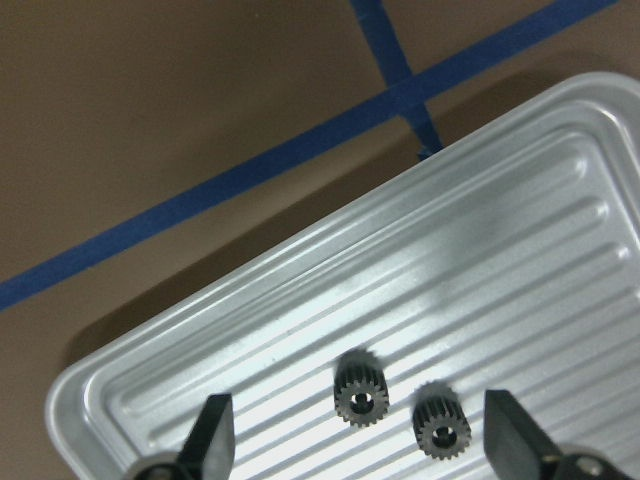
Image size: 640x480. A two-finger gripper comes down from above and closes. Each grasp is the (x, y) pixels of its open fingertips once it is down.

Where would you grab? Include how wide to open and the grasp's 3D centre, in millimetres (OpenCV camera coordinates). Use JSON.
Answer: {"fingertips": [[306, 396], [414, 388]], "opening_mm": 44, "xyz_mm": [15, 61, 187]}

